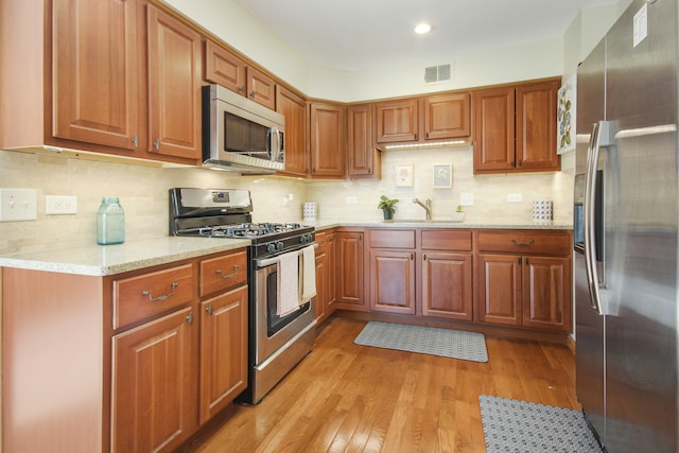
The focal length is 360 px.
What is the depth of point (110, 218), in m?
1.777
